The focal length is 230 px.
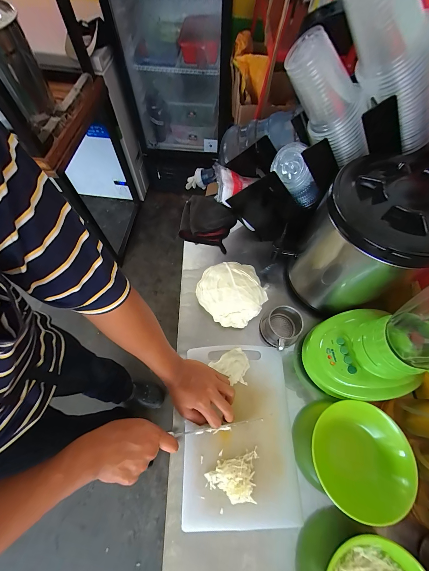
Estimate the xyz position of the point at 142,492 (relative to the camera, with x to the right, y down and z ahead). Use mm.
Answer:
(-310, 900, 1008)

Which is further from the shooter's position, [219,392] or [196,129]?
[196,129]

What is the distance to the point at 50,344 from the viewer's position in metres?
0.496

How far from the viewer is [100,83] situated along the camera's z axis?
40.61 inches

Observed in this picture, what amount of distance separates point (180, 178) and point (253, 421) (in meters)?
1.556

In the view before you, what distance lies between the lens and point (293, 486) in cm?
41.3

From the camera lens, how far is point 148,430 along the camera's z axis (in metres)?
0.386

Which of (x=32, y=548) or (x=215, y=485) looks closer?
(x=215, y=485)

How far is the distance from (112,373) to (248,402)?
0.584m

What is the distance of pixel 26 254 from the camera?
231mm

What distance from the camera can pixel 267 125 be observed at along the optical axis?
2.318 feet

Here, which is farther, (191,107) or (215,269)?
(191,107)

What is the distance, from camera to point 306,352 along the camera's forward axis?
1.699 feet

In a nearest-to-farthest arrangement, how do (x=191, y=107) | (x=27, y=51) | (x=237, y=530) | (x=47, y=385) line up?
(x=237, y=530) < (x=47, y=385) < (x=27, y=51) < (x=191, y=107)

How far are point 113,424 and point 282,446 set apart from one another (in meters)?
0.305

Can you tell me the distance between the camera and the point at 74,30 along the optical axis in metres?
0.859

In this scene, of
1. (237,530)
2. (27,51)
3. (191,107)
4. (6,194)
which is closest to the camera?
(6,194)

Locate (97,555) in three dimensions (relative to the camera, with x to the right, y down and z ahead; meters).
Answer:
(-0.466, 1.075, 0.925)

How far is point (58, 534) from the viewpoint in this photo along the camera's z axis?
0.952 meters

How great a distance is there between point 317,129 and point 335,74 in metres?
0.073

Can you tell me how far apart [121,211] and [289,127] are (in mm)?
1369

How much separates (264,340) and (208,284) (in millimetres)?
189

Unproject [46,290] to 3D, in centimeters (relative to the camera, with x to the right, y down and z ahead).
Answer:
(-20.0, 0.6, 27.8)
